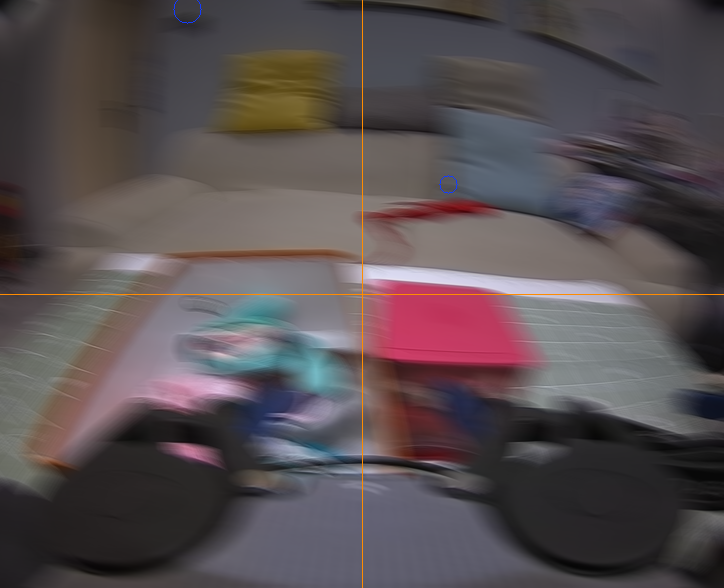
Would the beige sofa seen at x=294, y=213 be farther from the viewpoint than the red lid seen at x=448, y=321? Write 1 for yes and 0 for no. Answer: 1
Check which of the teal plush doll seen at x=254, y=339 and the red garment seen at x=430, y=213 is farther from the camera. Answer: red garment
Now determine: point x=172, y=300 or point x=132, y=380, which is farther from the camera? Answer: point x=172, y=300
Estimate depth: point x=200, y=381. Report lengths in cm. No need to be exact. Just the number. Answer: 31
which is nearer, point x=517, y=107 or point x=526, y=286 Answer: point x=526, y=286
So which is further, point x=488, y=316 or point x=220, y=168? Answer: point x=220, y=168
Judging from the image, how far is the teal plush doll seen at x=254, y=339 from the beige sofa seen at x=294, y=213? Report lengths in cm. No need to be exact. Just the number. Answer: 69
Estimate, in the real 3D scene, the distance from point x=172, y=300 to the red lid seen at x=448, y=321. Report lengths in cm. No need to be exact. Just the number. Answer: 31
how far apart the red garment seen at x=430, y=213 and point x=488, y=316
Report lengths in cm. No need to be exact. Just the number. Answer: 70
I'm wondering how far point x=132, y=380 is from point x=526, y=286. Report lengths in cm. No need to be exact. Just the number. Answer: 65
